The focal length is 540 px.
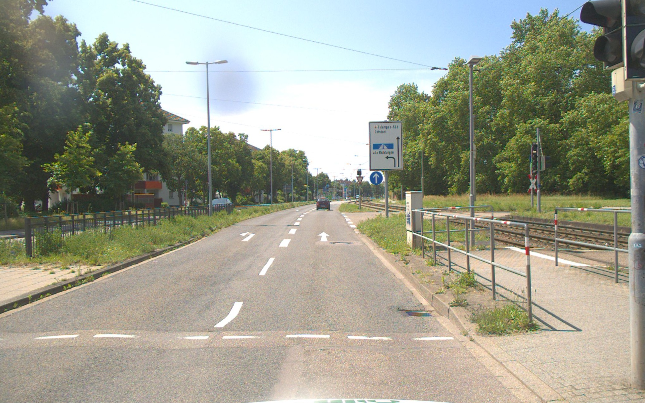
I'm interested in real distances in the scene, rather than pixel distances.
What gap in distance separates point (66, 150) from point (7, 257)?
34.8 m

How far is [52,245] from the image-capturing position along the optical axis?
12.5 metres

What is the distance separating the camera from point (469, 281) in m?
8.26

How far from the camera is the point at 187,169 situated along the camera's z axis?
7517 centimetres

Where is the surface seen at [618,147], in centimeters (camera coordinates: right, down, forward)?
(2879, -483, 5377)

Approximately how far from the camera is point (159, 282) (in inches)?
379

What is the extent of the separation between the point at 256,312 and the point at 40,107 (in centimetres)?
4107

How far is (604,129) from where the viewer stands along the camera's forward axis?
185ft

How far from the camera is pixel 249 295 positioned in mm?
8461

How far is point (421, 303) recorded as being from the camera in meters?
8.04

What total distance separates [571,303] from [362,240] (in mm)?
11912

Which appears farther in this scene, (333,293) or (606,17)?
(333,293)

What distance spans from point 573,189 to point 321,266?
62.7m

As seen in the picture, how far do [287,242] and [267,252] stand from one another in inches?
111

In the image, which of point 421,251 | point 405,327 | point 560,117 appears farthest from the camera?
point 560,117

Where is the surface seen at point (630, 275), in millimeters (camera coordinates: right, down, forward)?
(4703, 1141, 8440)

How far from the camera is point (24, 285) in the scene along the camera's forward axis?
28.7 feet

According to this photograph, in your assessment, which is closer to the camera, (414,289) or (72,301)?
(72,301)

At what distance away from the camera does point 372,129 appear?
80.1ft

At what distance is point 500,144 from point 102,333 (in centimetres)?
7871

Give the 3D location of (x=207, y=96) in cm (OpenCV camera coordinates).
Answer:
(-678, -545, 3055)

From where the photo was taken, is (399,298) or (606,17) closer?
(606,17)

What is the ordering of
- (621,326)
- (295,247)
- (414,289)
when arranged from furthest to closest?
1. (295,247)
2. (414,289)
3. (621,326)
